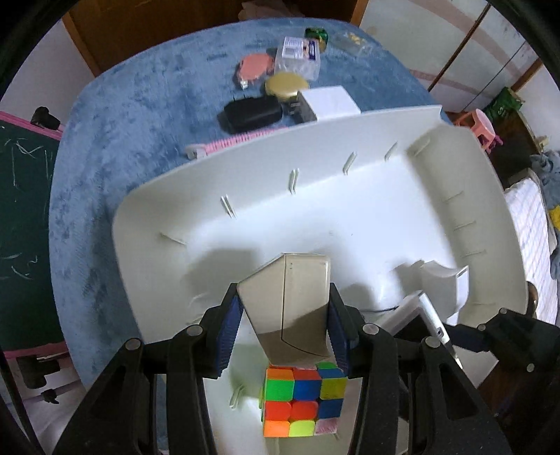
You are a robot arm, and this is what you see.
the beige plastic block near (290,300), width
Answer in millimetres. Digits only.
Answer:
37
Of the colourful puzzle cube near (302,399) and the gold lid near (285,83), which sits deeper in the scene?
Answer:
gold lid
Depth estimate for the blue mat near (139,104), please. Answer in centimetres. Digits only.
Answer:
21.0
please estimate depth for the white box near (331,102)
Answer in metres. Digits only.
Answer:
0.190
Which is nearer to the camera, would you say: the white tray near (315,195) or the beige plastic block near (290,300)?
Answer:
beige plastic block
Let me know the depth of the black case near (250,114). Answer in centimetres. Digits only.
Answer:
19.0
